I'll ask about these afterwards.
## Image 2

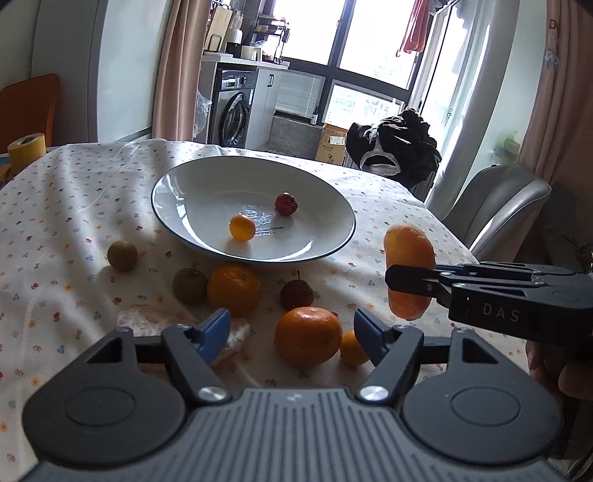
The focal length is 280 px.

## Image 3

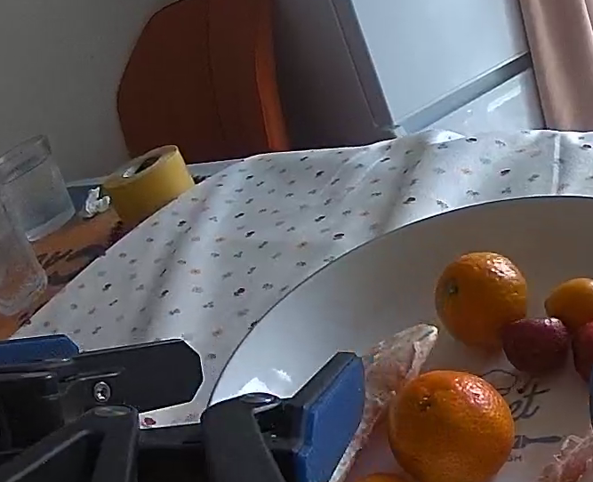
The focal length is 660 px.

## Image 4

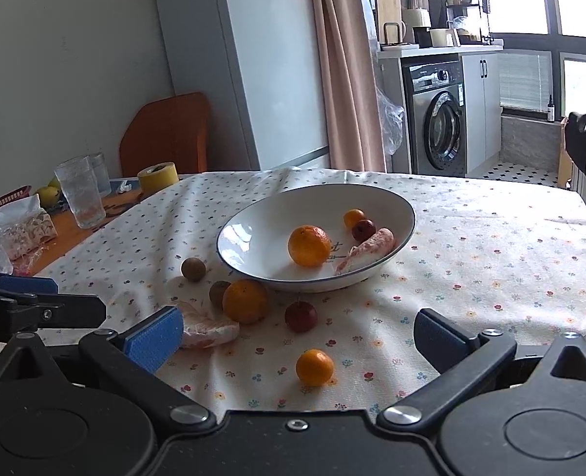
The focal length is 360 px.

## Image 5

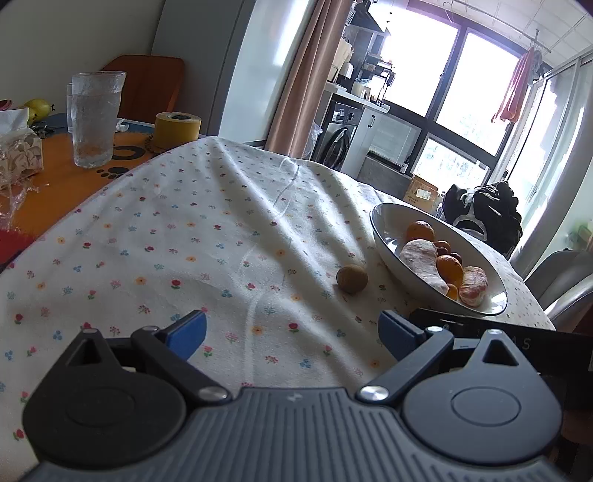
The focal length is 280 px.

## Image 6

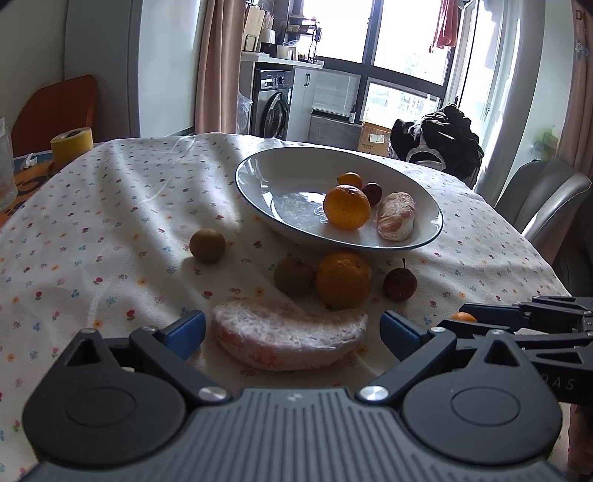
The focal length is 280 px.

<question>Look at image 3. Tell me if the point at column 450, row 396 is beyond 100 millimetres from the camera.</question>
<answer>Yep.</answer>
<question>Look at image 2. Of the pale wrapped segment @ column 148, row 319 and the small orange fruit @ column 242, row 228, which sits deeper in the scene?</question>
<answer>The small orange fruit.</answer>
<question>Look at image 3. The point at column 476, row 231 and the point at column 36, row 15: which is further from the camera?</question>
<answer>The point at column 36, row 15.</answer>
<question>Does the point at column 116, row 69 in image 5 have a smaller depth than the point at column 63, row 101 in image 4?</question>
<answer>Yep.</answer>
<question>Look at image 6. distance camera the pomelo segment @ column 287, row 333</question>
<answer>141 millimetres.</answer>
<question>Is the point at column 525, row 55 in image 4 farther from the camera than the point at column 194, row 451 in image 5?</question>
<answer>Yep.</answer>
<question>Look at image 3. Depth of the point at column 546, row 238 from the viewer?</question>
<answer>280 millimetres.</answer>
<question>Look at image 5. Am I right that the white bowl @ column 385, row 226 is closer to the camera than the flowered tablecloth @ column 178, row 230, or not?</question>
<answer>Nope.</answer>
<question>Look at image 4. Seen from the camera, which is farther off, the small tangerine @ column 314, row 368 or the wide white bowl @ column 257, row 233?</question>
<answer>The wide white bowl.</answer>
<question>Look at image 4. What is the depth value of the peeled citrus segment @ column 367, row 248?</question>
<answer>322 millimetres.</answer>
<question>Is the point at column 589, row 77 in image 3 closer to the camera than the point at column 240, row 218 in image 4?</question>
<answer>Nope.</answer>
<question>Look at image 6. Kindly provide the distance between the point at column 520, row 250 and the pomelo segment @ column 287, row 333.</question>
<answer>361 millimetres.</answer>
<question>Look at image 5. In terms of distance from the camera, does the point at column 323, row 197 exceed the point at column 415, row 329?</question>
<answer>Yep.</answer>
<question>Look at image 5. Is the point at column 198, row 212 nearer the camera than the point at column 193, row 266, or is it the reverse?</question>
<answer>The point at column 193, row 266.</answer>
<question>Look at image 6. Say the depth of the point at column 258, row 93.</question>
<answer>1440 millimetres.</answer>
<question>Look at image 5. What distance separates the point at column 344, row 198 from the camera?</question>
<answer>400 millimetres.</answer>
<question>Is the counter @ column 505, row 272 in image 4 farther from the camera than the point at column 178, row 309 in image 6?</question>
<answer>Yep.</answer>
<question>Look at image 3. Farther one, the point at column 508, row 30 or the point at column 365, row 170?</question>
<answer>The point at column 508, row 30.</answer>
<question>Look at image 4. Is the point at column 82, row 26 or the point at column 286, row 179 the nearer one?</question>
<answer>The point at column 286, row 179.</answer>
